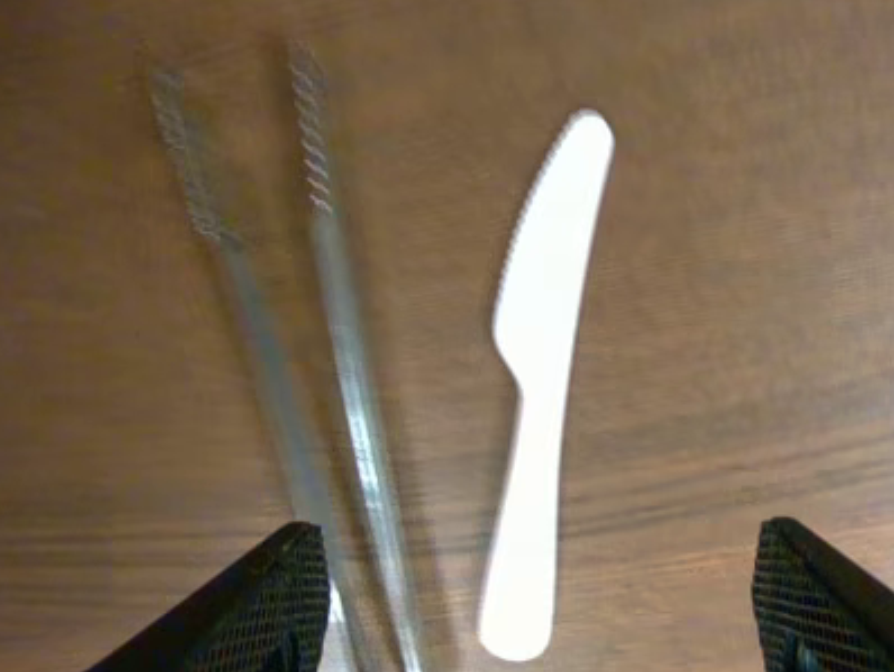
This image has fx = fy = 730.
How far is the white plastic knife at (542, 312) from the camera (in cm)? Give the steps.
Actual size ≈ 17.6 cm
Edge pixels: (499, 656), (567, 123)
Size in the image = √((567 − 499)² + (656 − 123)²) = 537 px
Depth = focal length × actual size / size in the image = 730 × 17.6 / 537 = 23.9 cm
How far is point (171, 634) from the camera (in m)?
0.065
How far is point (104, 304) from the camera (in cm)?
22.9
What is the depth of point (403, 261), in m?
0.219
